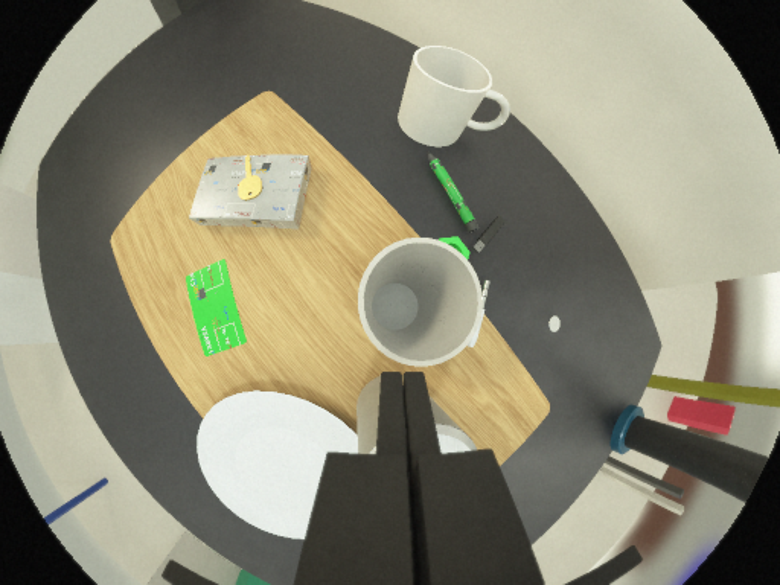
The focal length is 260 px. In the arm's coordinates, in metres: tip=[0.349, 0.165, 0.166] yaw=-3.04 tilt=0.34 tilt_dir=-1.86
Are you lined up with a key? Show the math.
Key: at (249, 183)
Going straight down, the gripper lands at: (376, 348)
Offset right in the image ≈ -0.125 m
Offset up in the image ≈ 0.146 m
Image right, in the arm's axes = (cos(yaw), sin(yaw)) = (cos(-3.04), sin(-3.04)) = (-0.995, -0.101)
Image up, in the arm's axes = (-sin(yaw), cos(yaw)) = (0.101, -0.995)
Move = offset right × image right + offset up × image up = -0.125 × (-0.995, -0.101) + 0.146 × (0.101, -0.995) = (0.139, -0.133) m
Goal = tip + move = (0.349, 0.165) + (0.139, -0.133) = (0.488, 0.032) m
Length of the move = √(0.139² + (-0.133)²) = 0.192 m
Lined up (within 0.02 m)? 0.192 ≥ 0.02, so no
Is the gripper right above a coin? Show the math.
Coin: at (553, 323)
Going straight down, the gripper lands at: (376, 348)
Offset right in the image ≈ 0.207 m
Offset up in the image ≈ 0.019 m
Image right, in the arm's axes = (cos(yaw), sin(yaw)) = (cos(-3.04), sin(-3.04)) = (-0.995, -0.101)
Image up, in the arm's axes = (-sin(yaw), cos(yaw)) = (0.101, -0.995)
Move = offset right × image right + offset up × image up = 0.207 × (-0.995, -0.101) + 0.019 × (0.101, -0.995) = (-0.204, -0.040) m
Goal = tip + move = (0.349, 0.165) + (-0.204, -0.040) = (0.145, 0.125) m
Length of the move = √((-0.204)² + (-0.040)²) = 0.208 m
Lined up (within 0.02 m)? 0.208 ≥ 0.02, so no
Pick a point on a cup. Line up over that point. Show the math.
Cup: at (427, 302)
Going straight down, the gripper lands at: (376, 348)
Offset right in the image ≈ 0.039 m
Offset up in the image ≈ 0.042 m
Image right, in the arm's axes = (cos(yaw), sin(yaw)) = (cos(-3.04), sin(-3.04)) = (-0.995, -0.101)
Image up, in the arm's axes = (-sin(yaw), cos(yaw)) = (0.101, -0.995)
Move = offset right × image right + offset up × image up = 0.039 × (-0.995, -0.101) + 0.042 × (0.101, -0.995) = (-0.035, -0.046) m
Goal = tip + move = (0.349, 0.165) + (-0.035, -0.046) = (0.314, 0.119) m
Length of the move = √((-0.035)² + (-0.046)²) = 0.058 m
Lined up already (within 0.02 m)? 0.058 ≥ 0.02, so no
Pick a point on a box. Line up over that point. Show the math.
Box: at (261, 209)
Going straight down, the gripper lands at: (376, 348)
Offset right in the image ≈ -0.108 m
Offset up in the image ≈ 0.121 m
Image right, in the arm's axes = (cos(yaw), sin(yaw)) = (cos(-3.04), sin(-3.04)) = (-0.995, -0.101)
Image up, in the arm's axes = (-sin(yaw), cos(yaw)) = (0.101, -0.995)
Move = offset right × image right + offset up × image up = -0.108 × (-0.995, -0.101) + 0.121 × (0.101, -0.995) = (0.120, -0.109) m
Goal = tip + move = (0.349, 0.165) + (0.120, -0.109) = (0.469, 0.056) m
Length of the move = √(0.120² + (-0.109)²) = 0.162 m
Lined up already (within 0.02 m)? 0.162 ≥ 0.02, so no
